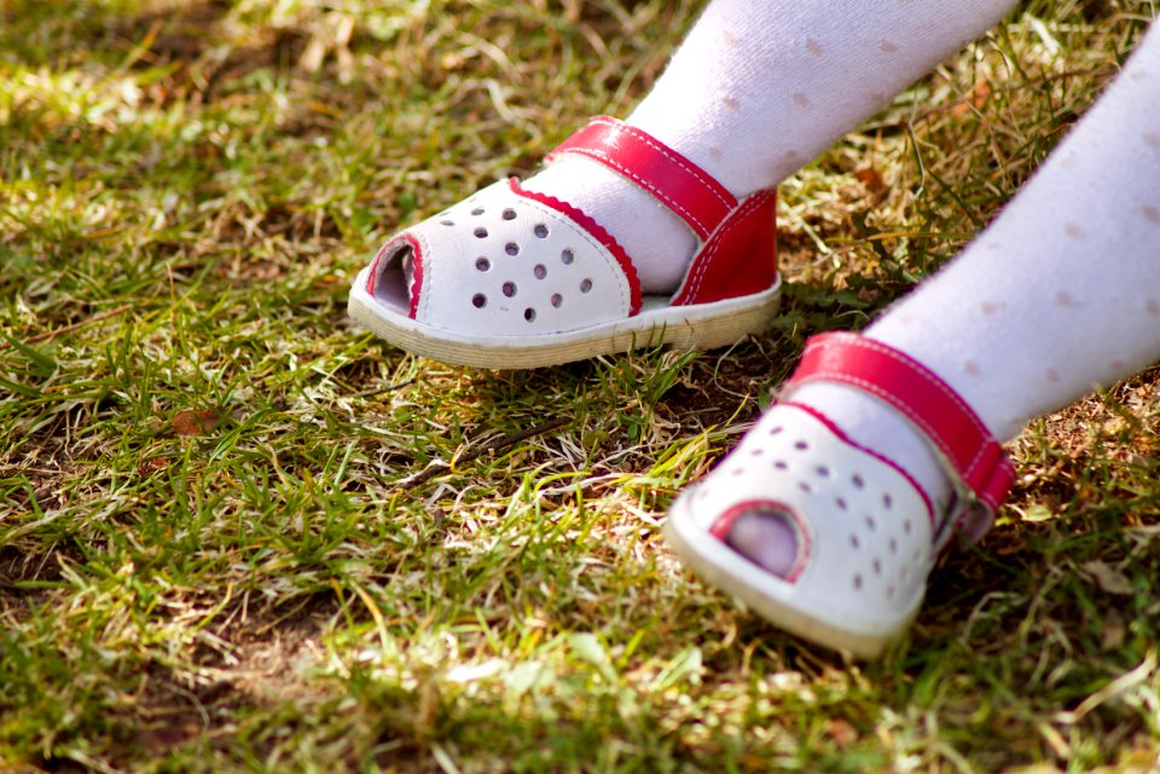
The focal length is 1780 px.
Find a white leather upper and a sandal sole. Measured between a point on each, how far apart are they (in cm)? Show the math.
White leather upper: pixel (508, 269), depth ≈ 59.5 cm
Sandal sole: pixel (572, 342), depth ≈ 60.8 cm
Difference in the image plane ≈ 3.2 cm
Depth difference = 60.8 − 59.5 = 1.3 cm
Total distance = √(difference in the image plane² + depth difference²) = √(3.2² + 1.3²) = 3.5 cm
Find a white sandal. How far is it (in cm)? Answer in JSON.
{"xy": [570, 270], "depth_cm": 60.0}
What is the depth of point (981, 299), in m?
0.520
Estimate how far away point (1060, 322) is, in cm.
51.6
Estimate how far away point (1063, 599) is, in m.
0.525
